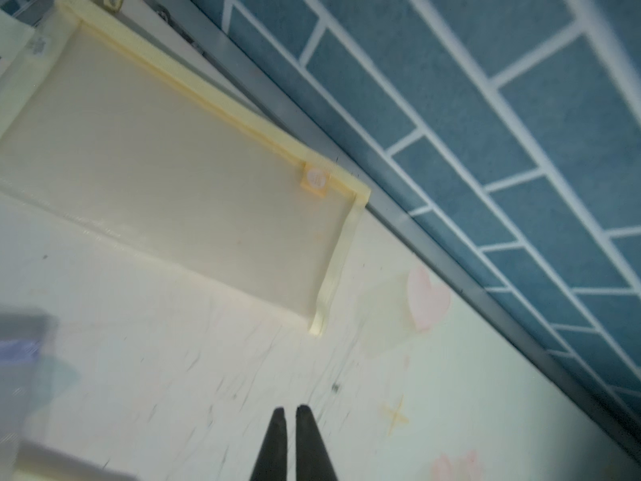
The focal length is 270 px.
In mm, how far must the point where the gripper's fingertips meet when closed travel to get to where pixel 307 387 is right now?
107

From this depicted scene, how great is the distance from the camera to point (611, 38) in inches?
5.05

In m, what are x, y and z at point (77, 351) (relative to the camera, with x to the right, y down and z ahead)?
(-0.130, 0.055, 0.128)

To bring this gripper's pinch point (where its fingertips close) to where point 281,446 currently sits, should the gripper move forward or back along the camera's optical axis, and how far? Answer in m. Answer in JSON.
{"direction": "back", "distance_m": 0.022}

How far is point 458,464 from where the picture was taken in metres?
0.249

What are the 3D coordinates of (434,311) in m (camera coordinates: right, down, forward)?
(0.103, 0.063, 0.259)

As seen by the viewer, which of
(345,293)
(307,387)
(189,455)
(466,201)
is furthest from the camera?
(466,201)

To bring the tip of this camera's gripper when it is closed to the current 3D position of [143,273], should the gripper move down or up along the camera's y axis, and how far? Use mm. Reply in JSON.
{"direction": "up", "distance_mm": 38}

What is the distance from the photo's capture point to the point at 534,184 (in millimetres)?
195

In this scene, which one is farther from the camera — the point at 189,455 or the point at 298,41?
the point at 298,41

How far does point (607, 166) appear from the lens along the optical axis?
16.5cm

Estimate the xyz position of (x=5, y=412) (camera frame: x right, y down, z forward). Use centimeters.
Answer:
(-15.4, 7.8, 11.1)

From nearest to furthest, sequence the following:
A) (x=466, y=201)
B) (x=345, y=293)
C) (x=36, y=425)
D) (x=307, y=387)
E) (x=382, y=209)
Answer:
(x=36, y=425) → (x=307, y=387) → (x=345, y=293) → (x=466, y=201) → (x=382, y=209)

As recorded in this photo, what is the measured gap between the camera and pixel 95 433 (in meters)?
0.127

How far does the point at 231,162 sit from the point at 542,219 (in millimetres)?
225

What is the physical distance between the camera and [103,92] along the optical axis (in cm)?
15.3

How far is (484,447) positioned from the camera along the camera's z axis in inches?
10.57

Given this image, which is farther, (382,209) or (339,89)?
(382,209)

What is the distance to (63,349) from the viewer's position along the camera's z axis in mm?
125

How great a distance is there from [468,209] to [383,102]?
0.367ft

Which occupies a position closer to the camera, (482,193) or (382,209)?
(482,193)

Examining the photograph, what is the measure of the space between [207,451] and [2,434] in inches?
3.98

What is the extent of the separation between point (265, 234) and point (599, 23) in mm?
179

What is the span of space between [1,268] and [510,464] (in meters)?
0.436

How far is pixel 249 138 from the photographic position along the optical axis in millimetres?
190

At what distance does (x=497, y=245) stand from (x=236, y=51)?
0.874 feet

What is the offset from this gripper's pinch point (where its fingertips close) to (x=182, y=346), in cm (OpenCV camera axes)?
(-7.4, 0.4, 6.1)
